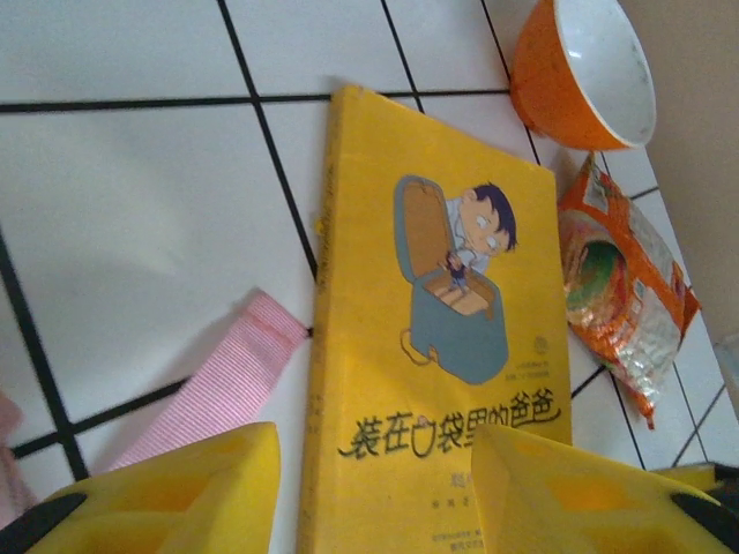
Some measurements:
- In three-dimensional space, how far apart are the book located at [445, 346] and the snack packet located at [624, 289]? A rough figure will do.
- Best guess: 0.15 meters.
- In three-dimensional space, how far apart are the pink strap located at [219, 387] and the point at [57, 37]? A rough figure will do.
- Best guess: 0.13 meters.
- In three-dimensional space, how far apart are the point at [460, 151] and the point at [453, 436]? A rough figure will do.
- Best guess: 0.14 meters.
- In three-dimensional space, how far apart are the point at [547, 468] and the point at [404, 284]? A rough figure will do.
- Best guess: 0.13 meters.
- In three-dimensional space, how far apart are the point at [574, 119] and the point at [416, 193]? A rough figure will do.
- Best guess: 0.12 meters.
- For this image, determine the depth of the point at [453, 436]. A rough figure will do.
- 0.20 meters.
